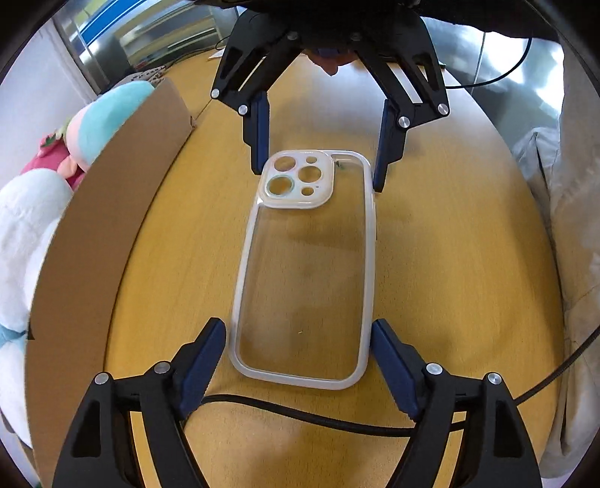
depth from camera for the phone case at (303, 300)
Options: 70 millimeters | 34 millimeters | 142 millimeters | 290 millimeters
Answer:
142 millimeters
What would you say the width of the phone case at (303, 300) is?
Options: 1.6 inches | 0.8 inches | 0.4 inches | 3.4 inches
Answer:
3.4 inches
